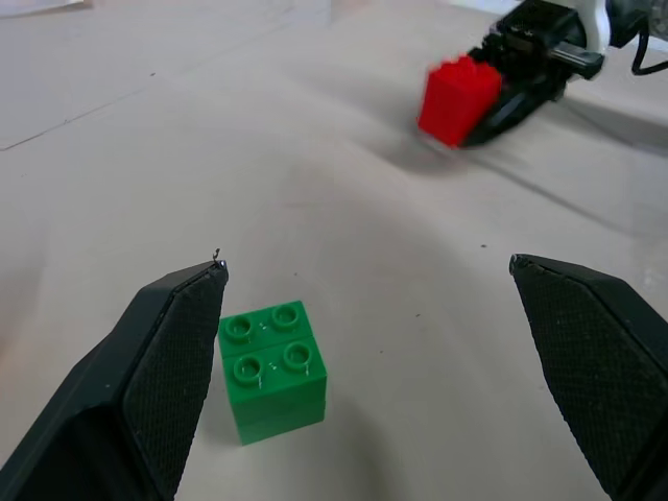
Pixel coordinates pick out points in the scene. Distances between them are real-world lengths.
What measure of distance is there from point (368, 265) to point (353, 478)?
0.103 metres

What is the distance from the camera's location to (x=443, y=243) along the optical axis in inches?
9.07

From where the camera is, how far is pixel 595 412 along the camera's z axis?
0.070 meters

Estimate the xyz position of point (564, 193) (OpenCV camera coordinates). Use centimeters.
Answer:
(15.2, -3.9, 26.9)

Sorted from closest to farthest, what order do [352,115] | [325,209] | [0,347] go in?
[0,347], [325,209], [352,115]

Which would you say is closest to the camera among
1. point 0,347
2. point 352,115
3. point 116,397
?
point 116,397

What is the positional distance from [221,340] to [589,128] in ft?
1.118

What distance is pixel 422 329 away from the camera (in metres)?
0.188

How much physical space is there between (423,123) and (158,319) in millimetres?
239

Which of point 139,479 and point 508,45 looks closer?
point 139,479

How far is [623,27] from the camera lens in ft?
0.870

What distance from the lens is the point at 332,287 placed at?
8.00 inches

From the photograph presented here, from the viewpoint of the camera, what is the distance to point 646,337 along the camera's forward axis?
6.3 centimetres

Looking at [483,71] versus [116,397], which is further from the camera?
[483,71]

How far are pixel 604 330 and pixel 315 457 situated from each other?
0.113 meters

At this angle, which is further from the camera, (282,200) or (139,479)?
(282,200)

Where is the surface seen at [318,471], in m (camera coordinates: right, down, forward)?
(-0.005, 0.078, 0.145)

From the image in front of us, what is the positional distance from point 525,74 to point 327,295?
0.199 meters

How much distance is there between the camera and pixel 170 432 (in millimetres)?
69

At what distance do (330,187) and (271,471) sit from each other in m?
0.169

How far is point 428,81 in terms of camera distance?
0.253 m

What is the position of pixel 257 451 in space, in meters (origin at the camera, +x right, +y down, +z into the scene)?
(-0.028, 0.073, 0.149)

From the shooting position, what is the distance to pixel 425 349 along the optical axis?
0.179m
